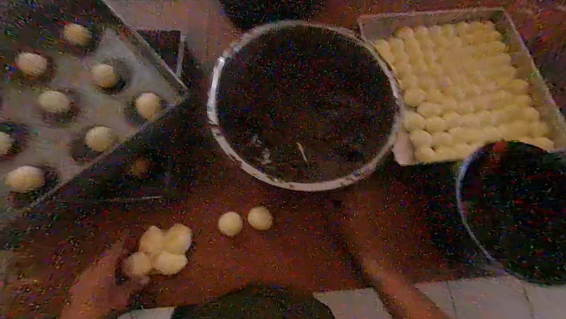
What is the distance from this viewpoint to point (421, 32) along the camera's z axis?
63.3cm

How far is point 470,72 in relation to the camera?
59.5 cm

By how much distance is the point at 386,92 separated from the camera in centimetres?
47.8

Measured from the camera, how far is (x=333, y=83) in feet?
1.727

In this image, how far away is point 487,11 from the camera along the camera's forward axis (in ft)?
1.820

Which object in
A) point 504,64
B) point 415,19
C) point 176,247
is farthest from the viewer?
point 415,19

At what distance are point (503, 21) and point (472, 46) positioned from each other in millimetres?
67

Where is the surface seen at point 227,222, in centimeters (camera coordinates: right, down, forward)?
(-11.8, 13.2, 50.7)

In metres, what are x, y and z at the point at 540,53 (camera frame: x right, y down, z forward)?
(0.544, -0.224, 0.509)

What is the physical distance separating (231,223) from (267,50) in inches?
14.72

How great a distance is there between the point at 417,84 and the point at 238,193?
0.528 m

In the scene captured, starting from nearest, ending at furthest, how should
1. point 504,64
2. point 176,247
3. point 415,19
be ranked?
1. point 176,247
2. point 504,64
3. point 415,19

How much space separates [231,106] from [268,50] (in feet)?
0.463

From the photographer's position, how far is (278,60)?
1.720 ft

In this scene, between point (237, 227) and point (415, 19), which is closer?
point (237, 227)

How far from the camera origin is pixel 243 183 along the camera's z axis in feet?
1.703

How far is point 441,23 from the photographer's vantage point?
61.1cm

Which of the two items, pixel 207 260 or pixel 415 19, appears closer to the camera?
pixel 207 260

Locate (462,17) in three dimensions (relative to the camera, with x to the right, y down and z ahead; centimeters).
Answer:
(43.5, -34.4, 58.6)

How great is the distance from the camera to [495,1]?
53.9 centimetres

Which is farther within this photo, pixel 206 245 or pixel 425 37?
pixel 425 37

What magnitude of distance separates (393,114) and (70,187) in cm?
59.0

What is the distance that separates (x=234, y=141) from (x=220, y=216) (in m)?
0.162
